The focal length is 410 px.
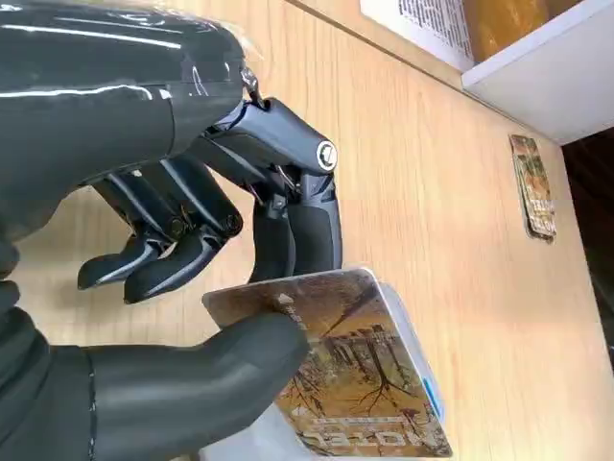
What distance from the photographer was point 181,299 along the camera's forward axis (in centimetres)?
18.5

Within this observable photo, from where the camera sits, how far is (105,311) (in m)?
0.166

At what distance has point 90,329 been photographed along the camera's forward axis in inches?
6.35

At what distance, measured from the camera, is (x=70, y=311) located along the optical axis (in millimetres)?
158

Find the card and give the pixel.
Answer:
[350, 365]

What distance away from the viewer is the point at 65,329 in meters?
0.156

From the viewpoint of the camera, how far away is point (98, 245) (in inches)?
6.72

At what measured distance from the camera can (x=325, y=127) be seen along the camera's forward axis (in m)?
0.274
